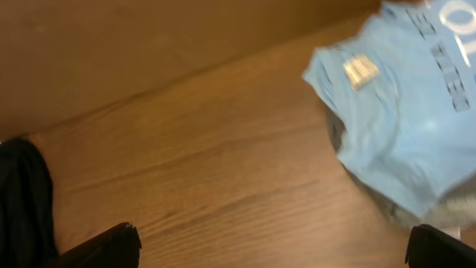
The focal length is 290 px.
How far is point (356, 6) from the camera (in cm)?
47.1
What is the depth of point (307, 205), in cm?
44.1
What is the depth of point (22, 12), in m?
0.348
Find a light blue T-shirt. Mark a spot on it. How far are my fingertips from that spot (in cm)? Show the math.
Where the fingertips would meet: at (272, 239), depth ~ 9.5 cm
Light blue T-shirt: at (427, 84), depth ~ 30.7 cm
Forward = object depth - fingertip depth = 30.7 - 9.5 = 21.2 cm
Right of the fingertips ~ 16.5 cm
Down from the fingertips ~ -8.7 cm
Distance = sqrt(forward**2 + right**2 + down**2) = sqrt(21.2**2 + 16.5**2 + (-8.7)**2) = 28.2 cm
